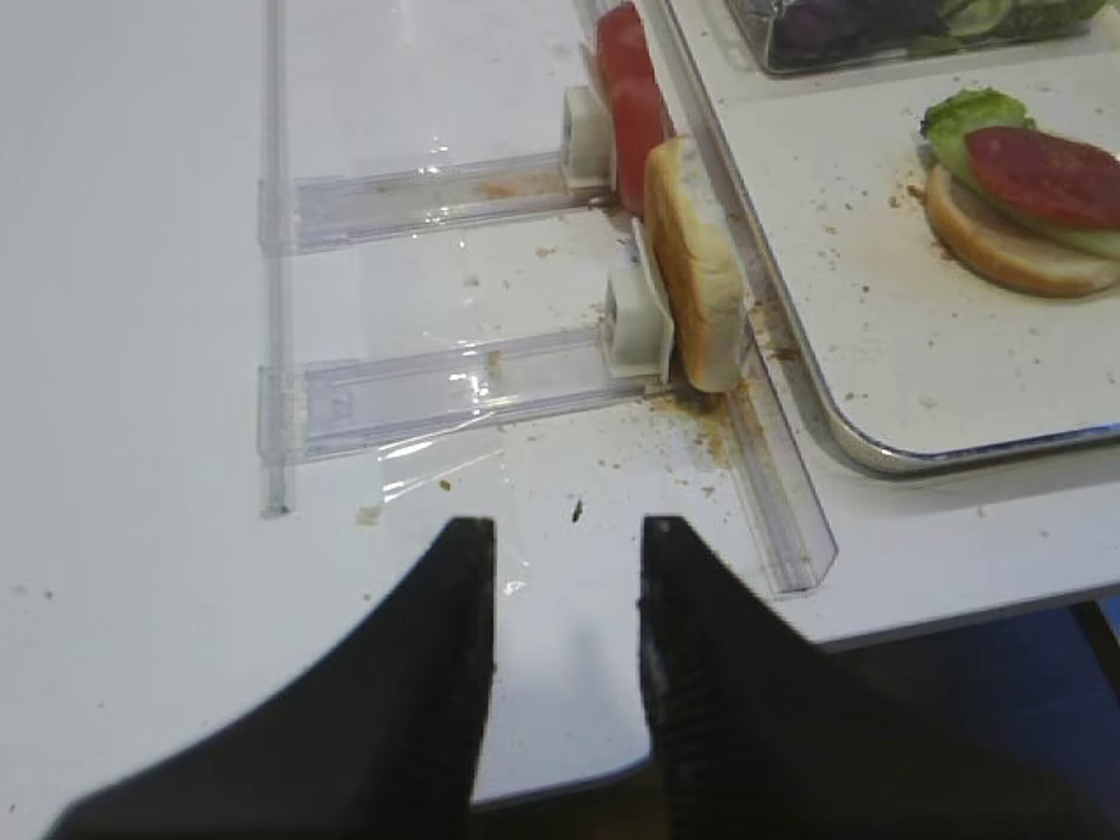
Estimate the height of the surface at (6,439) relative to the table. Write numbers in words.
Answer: Zero centimetres.
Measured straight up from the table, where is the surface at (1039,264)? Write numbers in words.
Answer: Two centimetres.
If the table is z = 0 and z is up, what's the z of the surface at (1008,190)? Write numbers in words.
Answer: Four centimetres.
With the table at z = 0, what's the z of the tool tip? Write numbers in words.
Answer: Sixteen centimetres.
